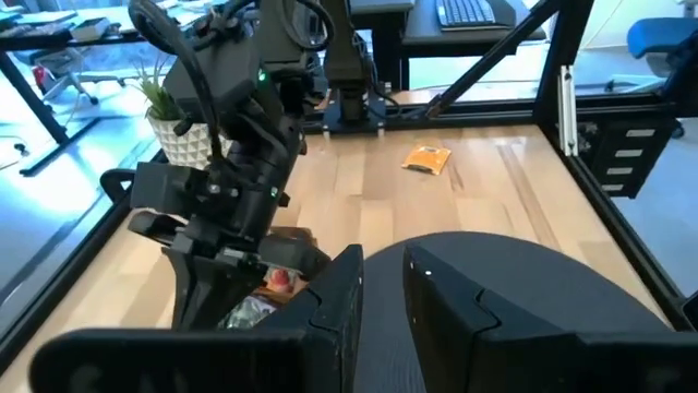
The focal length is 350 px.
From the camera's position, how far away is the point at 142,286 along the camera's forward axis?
0.467m

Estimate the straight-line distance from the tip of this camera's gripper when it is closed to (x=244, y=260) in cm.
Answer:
17.5

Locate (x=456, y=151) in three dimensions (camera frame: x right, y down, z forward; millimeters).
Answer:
(187, -88, 633)

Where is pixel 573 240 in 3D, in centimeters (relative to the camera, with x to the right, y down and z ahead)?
(29.0, 5.3, 45.8)

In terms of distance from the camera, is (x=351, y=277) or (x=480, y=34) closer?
(x=351, y=277)

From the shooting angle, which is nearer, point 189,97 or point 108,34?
point 189,97

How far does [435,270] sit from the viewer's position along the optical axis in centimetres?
8.5

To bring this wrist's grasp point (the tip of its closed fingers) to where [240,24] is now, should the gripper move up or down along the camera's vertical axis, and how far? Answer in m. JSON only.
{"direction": "up", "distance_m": 0.151}

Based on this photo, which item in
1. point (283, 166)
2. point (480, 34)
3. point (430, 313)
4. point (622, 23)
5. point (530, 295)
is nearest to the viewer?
point (430, 313)

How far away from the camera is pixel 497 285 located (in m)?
0.414

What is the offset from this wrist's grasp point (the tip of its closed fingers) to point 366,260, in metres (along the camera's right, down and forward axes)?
(0.009, 0.060, 0.352)

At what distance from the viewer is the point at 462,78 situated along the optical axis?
63.3 cm

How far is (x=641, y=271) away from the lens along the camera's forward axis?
1.356 ft

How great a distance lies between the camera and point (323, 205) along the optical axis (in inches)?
21.82

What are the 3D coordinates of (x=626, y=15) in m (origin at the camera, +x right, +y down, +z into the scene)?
(1.878, -1.260, 2.389)

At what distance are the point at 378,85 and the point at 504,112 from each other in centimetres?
26.5

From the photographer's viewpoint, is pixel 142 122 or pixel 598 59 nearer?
pixel 598 59

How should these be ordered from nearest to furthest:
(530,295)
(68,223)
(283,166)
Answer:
(283,166), (530,295), (68,223)

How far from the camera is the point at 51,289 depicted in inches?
17.95

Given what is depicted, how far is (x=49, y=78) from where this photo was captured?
319.4 centimetres

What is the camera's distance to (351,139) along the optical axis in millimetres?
695

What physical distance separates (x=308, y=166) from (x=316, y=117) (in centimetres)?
15.4

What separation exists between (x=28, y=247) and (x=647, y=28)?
366.2 centimetres

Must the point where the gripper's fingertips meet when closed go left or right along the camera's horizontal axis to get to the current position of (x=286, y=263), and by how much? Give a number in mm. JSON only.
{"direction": "left", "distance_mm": 56}

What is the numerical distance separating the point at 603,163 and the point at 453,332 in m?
0.810

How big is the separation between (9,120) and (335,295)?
4.060m

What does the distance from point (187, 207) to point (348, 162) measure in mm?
410
